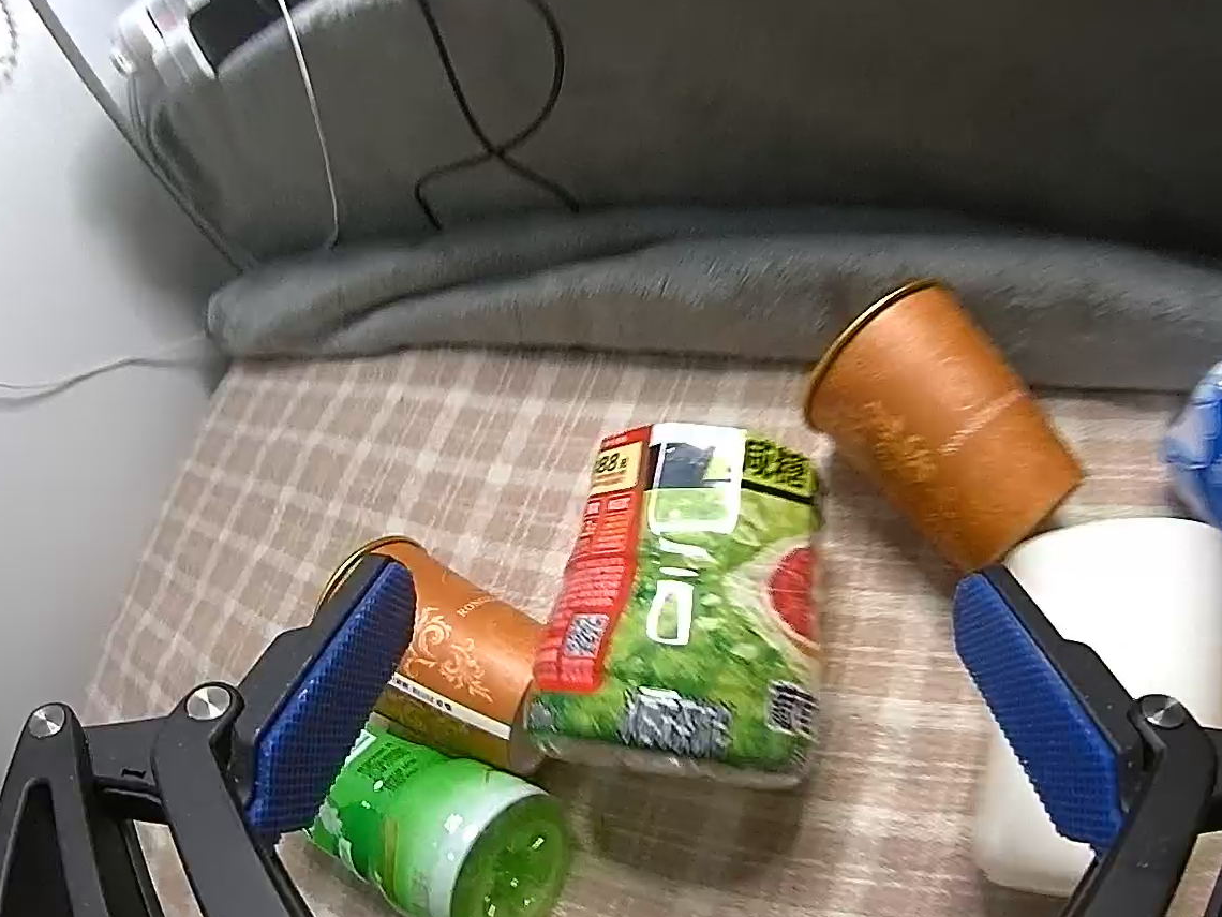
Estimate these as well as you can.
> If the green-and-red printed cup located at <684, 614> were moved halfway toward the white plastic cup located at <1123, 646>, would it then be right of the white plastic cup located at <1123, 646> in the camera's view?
no
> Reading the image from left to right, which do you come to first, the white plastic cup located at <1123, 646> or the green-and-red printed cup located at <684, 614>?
the green-and-red printed cup
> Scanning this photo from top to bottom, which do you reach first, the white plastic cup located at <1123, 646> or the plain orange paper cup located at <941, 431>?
the plain orange paper cup
